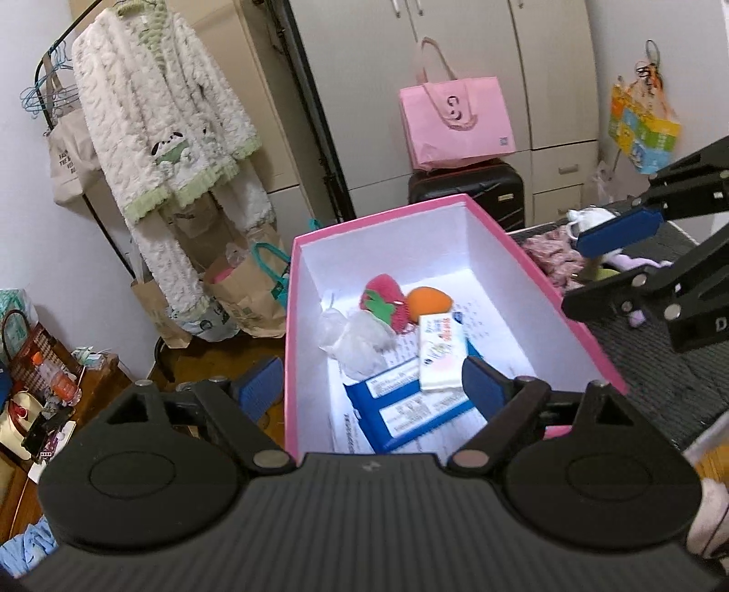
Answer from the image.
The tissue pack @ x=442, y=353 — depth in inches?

around 11.5 in

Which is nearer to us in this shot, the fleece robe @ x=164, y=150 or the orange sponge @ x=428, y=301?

the orange sponge

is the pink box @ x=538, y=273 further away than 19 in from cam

no

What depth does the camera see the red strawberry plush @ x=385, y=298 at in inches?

around 14.1 in

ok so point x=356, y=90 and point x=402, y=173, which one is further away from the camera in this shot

point x=402, y=173

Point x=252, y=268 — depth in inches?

around 41.8 in

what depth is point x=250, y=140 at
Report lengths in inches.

around 38.5 in

